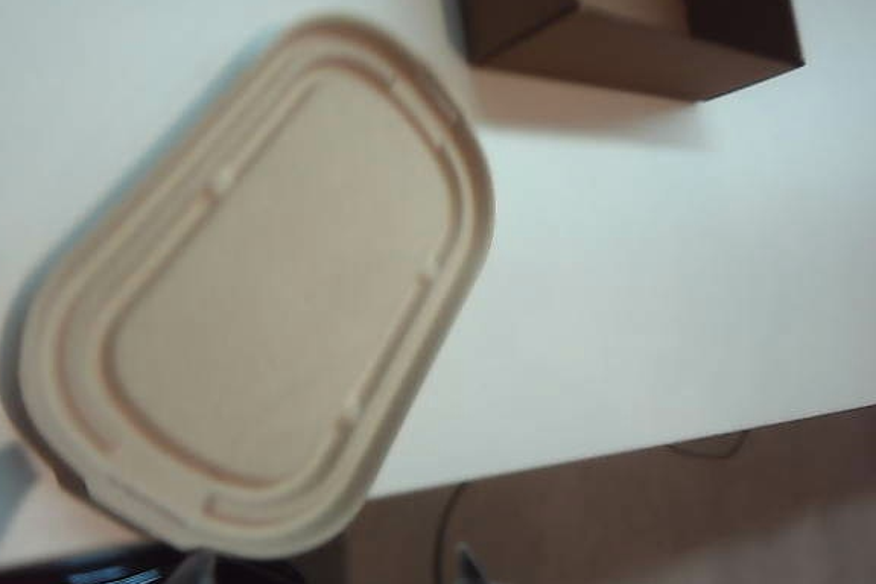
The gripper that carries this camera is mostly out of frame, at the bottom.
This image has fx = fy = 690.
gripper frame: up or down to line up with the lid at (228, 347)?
To aim directly at the lid at (228, 347), the end effector must shift, in its own frame, down.
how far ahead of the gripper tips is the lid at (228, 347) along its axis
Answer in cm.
In the gripper's forward direction, the gap from the tips to the lid at (228, 347) measures 12.7 centimetres.
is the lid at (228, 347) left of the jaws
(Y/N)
Y.
